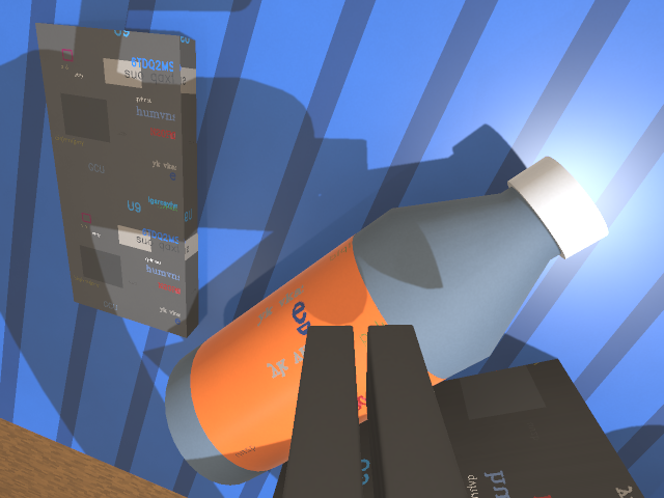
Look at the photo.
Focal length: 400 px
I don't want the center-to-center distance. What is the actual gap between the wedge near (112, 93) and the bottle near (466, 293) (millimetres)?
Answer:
8
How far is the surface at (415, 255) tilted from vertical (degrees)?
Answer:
42
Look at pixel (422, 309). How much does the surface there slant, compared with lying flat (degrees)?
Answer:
14
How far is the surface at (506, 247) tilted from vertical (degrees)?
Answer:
58
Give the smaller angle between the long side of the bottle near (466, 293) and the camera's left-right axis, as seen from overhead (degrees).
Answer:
39
